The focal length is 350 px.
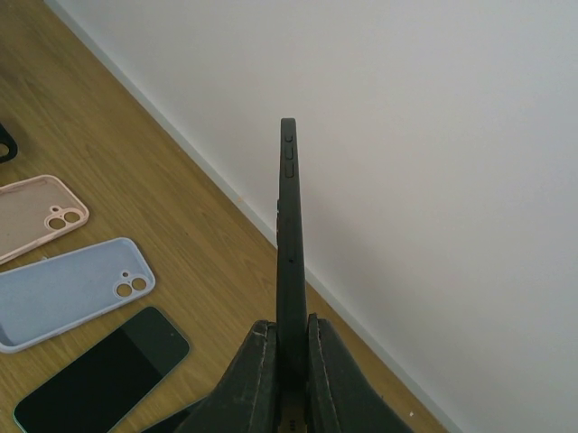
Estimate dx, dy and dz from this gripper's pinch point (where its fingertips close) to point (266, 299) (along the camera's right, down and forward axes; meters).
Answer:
(-0.033, 0.079, 0.392)

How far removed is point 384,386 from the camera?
0.512m

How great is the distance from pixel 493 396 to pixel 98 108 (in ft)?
2.344

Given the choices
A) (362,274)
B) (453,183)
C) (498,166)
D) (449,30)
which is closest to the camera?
(449,30)

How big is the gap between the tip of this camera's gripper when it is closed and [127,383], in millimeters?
315

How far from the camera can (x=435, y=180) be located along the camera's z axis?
1.363ft

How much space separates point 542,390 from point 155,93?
720mm

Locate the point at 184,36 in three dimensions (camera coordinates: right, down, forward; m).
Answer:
(-0.154, -0.264, 0.509)

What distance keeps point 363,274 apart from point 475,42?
1.067 ft

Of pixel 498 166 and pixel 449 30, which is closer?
pixel 449 30

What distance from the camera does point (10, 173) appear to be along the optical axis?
39.7cm

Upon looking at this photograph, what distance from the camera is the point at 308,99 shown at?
17.80 inches

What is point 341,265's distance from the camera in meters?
0.542

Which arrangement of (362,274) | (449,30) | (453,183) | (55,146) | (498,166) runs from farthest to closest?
(362,274) → (55,146) → (453,183) → (498,166) → (449,30)

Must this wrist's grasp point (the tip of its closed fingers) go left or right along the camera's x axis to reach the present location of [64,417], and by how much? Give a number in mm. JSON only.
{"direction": "left", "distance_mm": 194}

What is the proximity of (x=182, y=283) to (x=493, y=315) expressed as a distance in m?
0.398

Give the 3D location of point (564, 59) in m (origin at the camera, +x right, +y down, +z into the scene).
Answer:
(0.245, -0.142, 0.312)

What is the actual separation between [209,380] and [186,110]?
1.322ft

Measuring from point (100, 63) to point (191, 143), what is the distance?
197 mm

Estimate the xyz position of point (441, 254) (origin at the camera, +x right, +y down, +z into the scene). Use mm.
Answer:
(194, 47, 453)

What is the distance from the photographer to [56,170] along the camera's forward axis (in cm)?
42.9

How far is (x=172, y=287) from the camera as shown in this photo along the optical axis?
424mm

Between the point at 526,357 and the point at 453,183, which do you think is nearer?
the point at 453,183

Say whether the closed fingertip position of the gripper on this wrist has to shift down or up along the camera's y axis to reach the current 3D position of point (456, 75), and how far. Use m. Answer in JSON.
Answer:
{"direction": "up", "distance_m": 0.179}

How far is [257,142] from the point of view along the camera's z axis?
20.56 inches

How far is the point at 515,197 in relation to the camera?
38.0 cm
